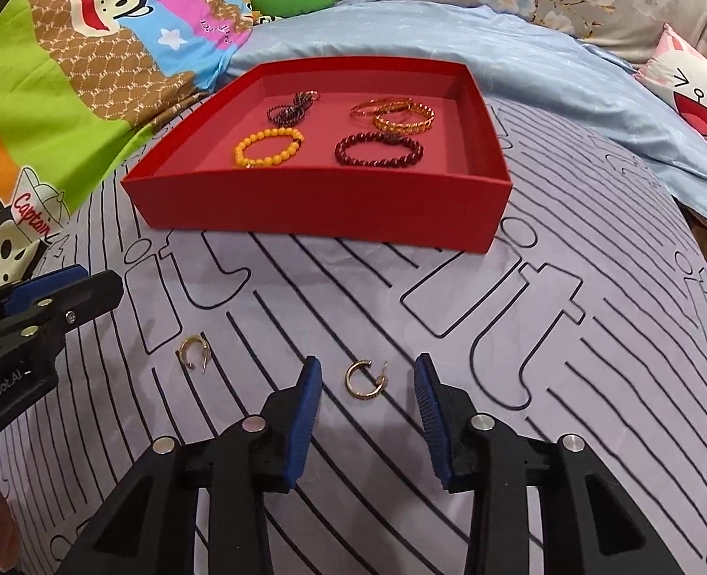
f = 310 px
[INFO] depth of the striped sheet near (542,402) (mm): 115
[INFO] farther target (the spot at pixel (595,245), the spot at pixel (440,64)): spot at pixel (440,64)
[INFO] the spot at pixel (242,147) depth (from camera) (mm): 244
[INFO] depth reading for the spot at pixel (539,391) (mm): 118
